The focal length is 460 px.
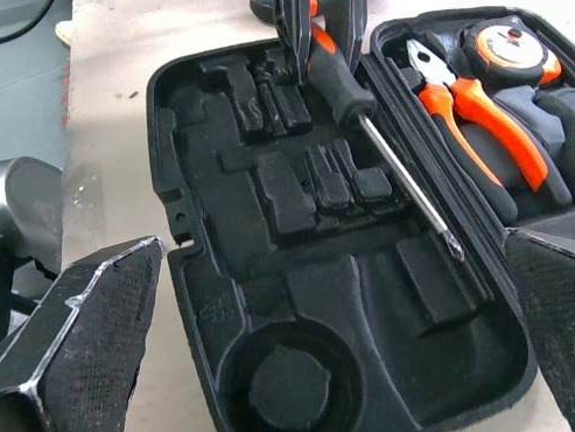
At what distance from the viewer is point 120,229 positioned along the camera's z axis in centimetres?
25.6

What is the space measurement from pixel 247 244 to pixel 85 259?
0.156 metres

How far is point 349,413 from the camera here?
0.613 feet

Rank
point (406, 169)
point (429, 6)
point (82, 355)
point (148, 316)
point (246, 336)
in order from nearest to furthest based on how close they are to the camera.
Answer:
1. point (82, 355)
2. point (148, 316)
3. point (246, 336)
4. point (406, 169)
5. point (429, 6)

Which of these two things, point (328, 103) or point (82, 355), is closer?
point (82, 355)

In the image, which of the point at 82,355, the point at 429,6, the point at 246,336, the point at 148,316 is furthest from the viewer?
the point at 429,6

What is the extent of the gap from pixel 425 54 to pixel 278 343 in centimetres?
20.9

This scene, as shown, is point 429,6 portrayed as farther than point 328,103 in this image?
Yes

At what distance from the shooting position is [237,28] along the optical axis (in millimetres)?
349

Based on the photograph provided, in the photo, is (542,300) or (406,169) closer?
(542,300)

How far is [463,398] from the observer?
19.1cm

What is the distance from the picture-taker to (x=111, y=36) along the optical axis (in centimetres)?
34.9

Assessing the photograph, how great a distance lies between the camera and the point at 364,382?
193 millimetres

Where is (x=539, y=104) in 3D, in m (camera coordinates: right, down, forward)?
(0.152, -0.067, 0.273)

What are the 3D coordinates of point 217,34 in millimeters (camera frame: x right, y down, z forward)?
(-54, -139, 346)

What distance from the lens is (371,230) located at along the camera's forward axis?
24.0 centimetres

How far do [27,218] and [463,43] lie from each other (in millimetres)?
368

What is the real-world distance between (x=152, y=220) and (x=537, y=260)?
0.695 ft

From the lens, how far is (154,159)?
0.243m

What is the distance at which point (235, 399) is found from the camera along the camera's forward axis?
194 millimetres

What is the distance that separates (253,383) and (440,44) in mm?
245

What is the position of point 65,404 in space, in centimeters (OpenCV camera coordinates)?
(-2.9, 2.5, 6.1)

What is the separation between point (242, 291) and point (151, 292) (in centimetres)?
12.4
